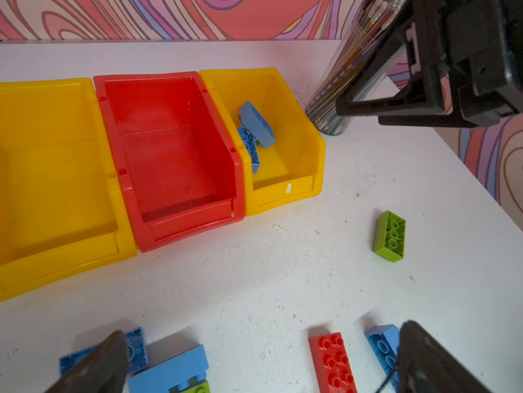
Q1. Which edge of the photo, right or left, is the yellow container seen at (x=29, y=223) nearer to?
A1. Left.

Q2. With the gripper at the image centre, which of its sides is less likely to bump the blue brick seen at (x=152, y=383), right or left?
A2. Right.

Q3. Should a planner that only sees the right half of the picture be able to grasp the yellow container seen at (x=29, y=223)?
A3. No.

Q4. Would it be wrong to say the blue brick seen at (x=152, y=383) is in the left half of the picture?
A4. No.

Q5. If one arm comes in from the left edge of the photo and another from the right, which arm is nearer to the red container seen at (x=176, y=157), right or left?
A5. Left.

